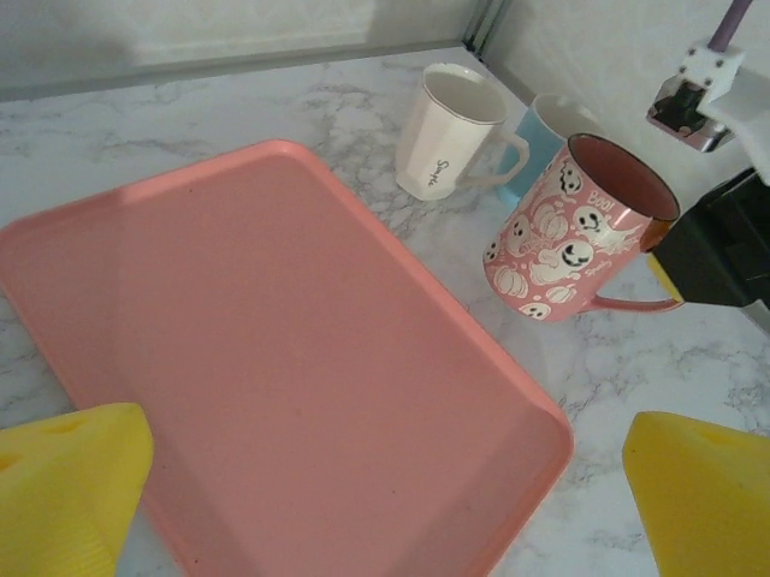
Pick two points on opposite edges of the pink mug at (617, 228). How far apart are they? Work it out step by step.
Actual size ≈ 12.8 cm
Edge pixels: (549, 321), (657, 174)
Size in the image = sqrt((657 - 549)^2 + (321 - 174)^2) = 182 px
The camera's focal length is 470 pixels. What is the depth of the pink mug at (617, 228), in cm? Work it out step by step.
Distance = focal length * actual size / size in the image = 470 * 12.8 / 182 = 33.1 cm
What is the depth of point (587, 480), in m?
0.360
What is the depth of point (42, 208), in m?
0.352
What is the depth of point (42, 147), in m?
0.382
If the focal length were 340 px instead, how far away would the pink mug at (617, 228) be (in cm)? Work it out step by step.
Distance = focal length * actual size / size in the image = 340 * 12.8 / 182 = 23.9 cm
